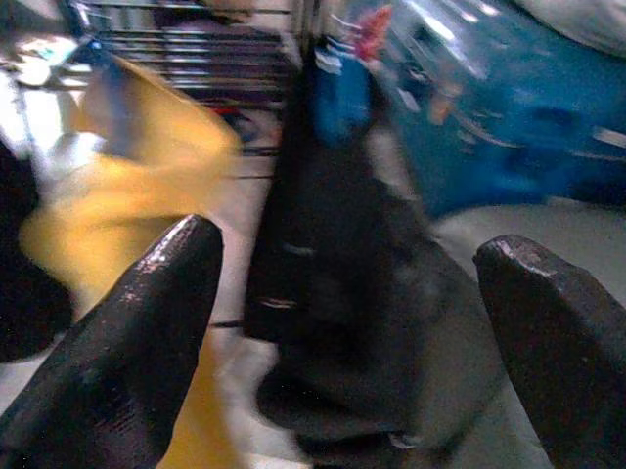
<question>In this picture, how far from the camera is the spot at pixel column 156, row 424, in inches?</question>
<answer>Around 2.7 inches.</answer>
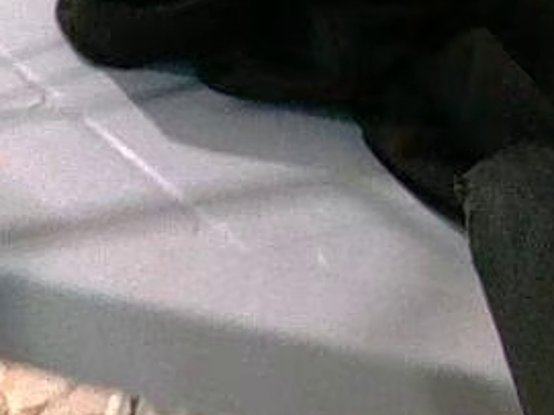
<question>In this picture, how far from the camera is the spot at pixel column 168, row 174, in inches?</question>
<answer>Around 10.4 inches.</answer>
